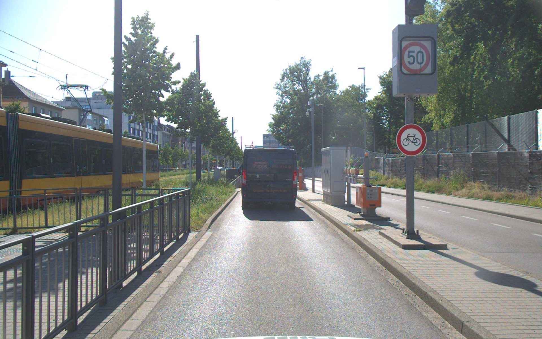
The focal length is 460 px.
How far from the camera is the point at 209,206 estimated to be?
14877 mm

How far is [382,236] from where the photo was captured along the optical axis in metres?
9.07

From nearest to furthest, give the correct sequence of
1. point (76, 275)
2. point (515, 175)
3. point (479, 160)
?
point (76, 275)
point (515, 175)
point (479, 160)

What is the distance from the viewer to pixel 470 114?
50780 mm

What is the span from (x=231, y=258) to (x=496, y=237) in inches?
247

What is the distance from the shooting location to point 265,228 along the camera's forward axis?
35.9 ft

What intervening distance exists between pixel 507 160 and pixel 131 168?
20829 mm

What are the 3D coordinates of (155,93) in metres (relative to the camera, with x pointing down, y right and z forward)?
(-2.10, -3.60, 13.68)

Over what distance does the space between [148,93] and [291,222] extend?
535cm

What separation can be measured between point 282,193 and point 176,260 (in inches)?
351

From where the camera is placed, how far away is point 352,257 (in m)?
7.67

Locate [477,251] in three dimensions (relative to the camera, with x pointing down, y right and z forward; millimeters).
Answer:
(1348, 3376, 7603)

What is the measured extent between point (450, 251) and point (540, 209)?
10.2 metres

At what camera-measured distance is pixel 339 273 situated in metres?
6.56

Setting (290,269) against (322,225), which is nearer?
(290,269)

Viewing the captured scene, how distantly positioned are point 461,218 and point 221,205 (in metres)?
7.81

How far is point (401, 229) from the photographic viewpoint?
925cm

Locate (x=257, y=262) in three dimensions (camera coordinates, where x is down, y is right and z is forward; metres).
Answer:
(1.47, -0.30, 7.39)

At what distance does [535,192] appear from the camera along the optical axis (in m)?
19.3

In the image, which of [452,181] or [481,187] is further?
[452,181]

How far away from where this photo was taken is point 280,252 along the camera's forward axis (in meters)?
8.05

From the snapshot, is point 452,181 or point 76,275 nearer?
point 76,275

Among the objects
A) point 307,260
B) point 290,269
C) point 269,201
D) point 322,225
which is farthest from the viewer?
point 269,201
